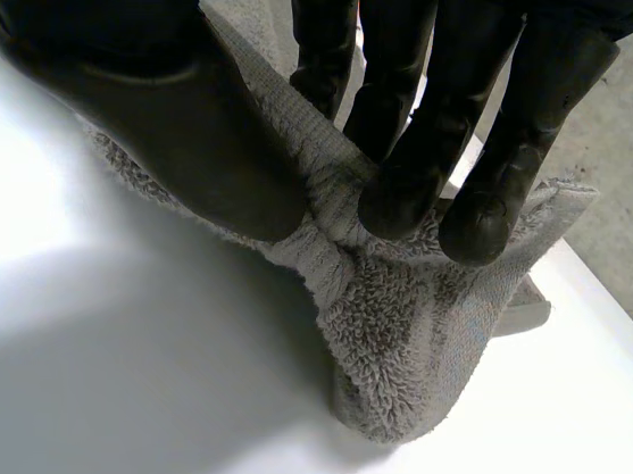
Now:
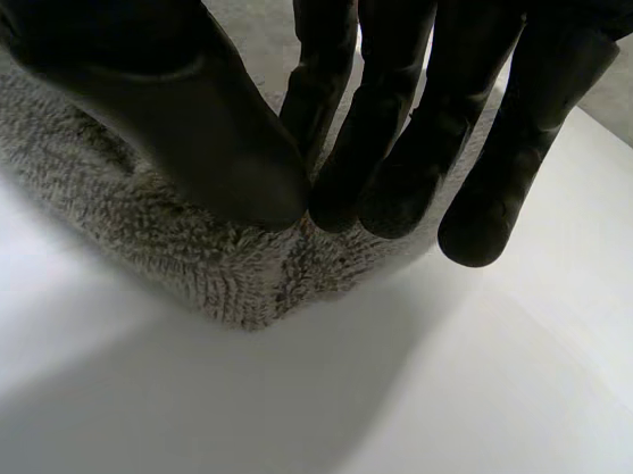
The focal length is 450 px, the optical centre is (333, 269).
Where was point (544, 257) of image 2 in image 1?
[486, 391]
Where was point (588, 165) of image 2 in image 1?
[540, 279]
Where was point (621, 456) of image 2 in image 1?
out of view
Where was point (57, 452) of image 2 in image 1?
out of view
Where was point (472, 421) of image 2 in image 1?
out of view
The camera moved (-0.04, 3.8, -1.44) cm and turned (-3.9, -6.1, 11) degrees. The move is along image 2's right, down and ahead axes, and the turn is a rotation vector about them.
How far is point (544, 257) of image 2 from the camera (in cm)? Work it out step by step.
Match in image 1: (486, 391)
Lens distortion: small
Corrected for the turn = (486, 391) rotated by (3.9, 6.1, -11) degrees = (557, 327)
Shift in y = 327 - 257 = 70 px
Pixels from centre = 327 - 269 = 58 px
Depth = (focal length · move down - pixels from centre · move ahead) / shift = (450 · 3.8 - 58 · (-1.44)) / 70 = (1710 - (-83.52)) / 70 = 1793.52 / 70 = 25.6 cm
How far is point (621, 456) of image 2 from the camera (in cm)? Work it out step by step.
Match in image 1: out of view, so can't triangulate
Depth by eye ≈ 17.6 cm
